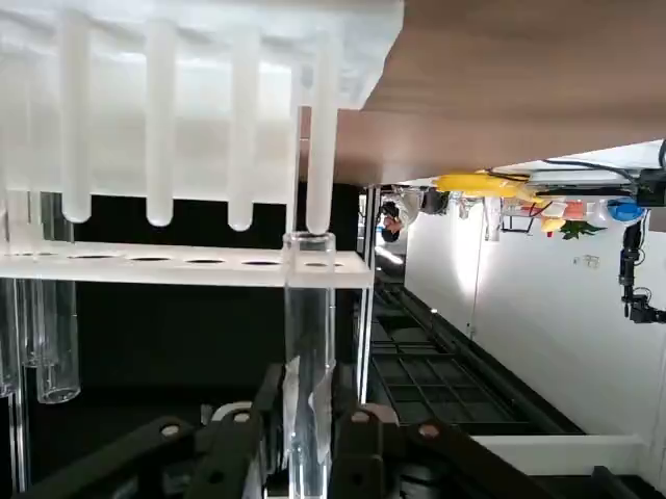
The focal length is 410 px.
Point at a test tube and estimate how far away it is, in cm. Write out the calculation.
Position in the image: (308, 254)
Endpoints: (286, 365), (334, 365)
Span in pixels = 334 - 286 = 48 px
Real span ≈ 1.6 cm
Depth = focal length * real span / span in pixels = 410 * 1.6 / 48 = 13.7 cm
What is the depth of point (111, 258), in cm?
18.4
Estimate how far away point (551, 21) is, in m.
0.13
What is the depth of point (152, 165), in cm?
13.8
